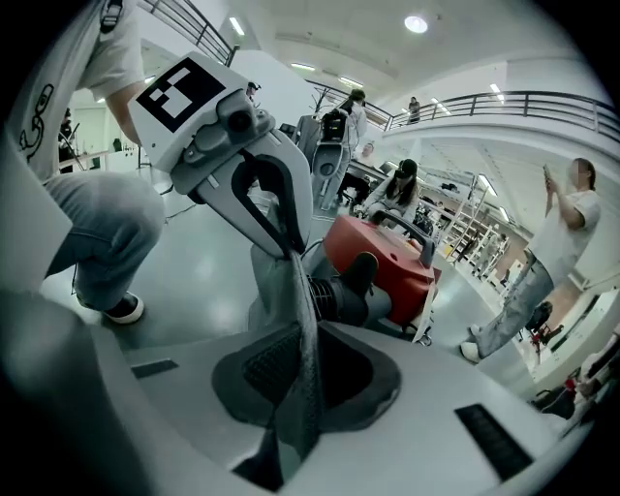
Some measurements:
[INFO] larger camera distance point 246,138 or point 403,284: point 403,284
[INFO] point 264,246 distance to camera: 0.12 m
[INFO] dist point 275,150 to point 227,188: 0.05 m
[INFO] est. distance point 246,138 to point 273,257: 0.11 m
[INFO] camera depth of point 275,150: 0.11 m
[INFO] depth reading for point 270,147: 0.11 m
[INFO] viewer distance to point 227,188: 0.11 m
